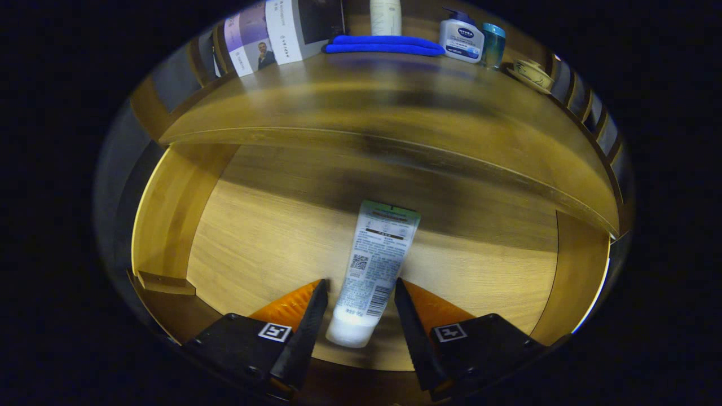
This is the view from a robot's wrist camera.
Seen from the camera, the surface at (x=290, y=164) lies at a depth of 0.195 m.
A string stretched from the surface at (x=339, y=261) to the surface at (x=375, y=303) would measure 0.051 m.
The estimated depth of the surface at (x=335, y=183) from the camera is 0.182 m.
The camera's distance to the surface at (x=372, y=167) comes out to 0.185 m.
The surface at (x=337, y=173) has a depth from the camera of 0.186 m.
